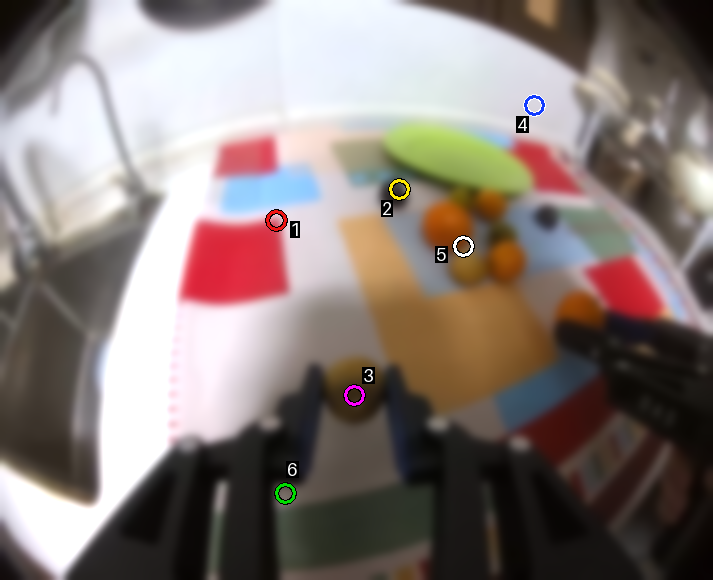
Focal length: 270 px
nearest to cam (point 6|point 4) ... point 6
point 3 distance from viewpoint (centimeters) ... 9.5
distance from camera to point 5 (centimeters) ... 20.5
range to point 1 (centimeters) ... 24.0
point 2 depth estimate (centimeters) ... 23.8
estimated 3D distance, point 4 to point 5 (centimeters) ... 49.8
